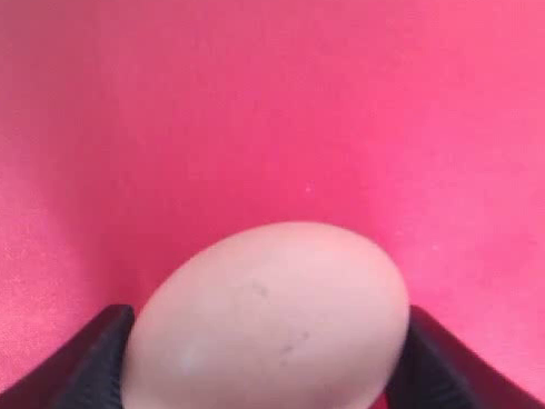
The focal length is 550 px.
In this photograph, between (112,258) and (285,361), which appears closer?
(285,361)

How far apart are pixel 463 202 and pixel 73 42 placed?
100 mm

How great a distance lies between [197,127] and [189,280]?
46mm

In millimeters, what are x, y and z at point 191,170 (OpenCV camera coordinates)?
(-19, -8, 128)

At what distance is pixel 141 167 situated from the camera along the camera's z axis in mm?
128

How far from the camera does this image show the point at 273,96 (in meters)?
0.13

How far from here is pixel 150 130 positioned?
129 millimetres

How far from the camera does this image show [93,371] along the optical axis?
9.1cm

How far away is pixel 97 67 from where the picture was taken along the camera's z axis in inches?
5.07

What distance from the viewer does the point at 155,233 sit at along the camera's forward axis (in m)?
0.13

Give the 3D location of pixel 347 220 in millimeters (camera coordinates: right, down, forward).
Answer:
(18, 4, 130)

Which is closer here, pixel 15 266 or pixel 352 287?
pixel 352 287

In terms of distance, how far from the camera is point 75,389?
8.3cm

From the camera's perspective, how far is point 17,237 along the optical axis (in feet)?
0.41

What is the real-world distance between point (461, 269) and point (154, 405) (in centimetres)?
7.6

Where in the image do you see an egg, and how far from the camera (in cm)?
[267,342], 8.9 cm

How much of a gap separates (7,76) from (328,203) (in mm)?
81
